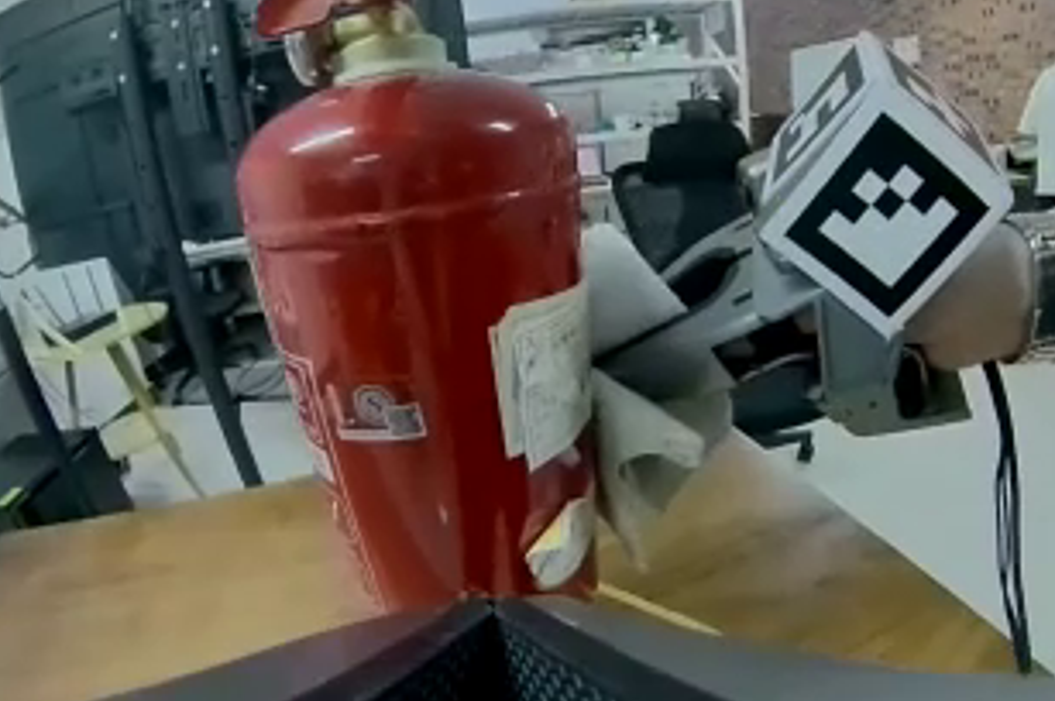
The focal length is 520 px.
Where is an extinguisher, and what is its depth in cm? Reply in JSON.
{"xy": [410, 201], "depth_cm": 14.1}
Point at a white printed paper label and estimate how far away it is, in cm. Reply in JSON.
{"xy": [541, 345], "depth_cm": 16.9}
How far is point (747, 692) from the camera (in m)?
0.060
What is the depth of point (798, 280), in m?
0.175
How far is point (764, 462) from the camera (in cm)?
53.5
